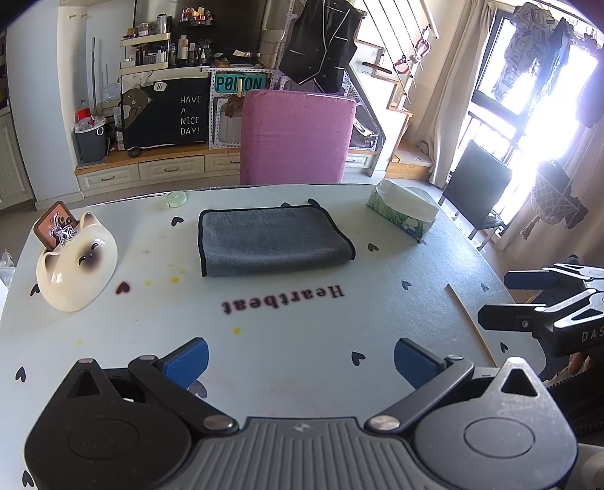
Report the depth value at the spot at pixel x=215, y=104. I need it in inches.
59.8 in
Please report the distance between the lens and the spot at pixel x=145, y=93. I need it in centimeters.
133.2 cm
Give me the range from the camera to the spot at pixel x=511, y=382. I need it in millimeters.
74 mm
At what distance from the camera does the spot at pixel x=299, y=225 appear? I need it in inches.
24.2 in
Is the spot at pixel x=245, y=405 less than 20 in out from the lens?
Yes
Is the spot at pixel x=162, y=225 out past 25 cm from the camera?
Yes
